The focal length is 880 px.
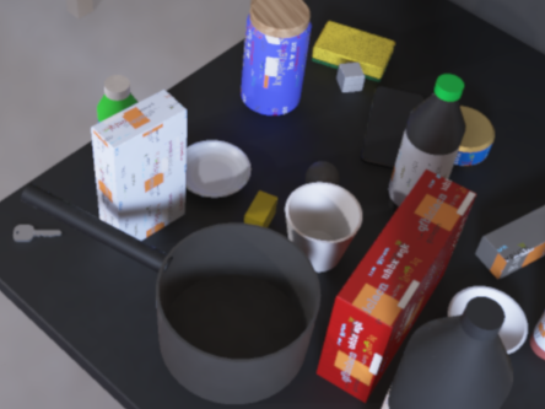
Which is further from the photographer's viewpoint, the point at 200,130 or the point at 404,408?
the point at 200,130

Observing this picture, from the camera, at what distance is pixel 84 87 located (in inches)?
99.30

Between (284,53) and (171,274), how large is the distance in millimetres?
334

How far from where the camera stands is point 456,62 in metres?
1.309

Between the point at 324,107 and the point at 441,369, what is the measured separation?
0.601 metres

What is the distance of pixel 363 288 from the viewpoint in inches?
33.60

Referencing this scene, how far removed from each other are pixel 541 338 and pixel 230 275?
0.357 m

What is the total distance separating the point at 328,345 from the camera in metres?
0.912

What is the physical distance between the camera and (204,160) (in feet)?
3.732

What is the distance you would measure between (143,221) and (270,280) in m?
0.164

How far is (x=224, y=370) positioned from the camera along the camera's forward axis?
873mm

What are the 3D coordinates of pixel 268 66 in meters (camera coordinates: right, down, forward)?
(-0.006, -0.177, 1.131)

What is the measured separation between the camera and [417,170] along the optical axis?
3.417 ft

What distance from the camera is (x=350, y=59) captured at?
1254 millimetres

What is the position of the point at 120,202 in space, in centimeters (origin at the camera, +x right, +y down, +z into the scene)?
(-16.7, -0.3, 97.1)

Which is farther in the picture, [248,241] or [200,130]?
[200,130]
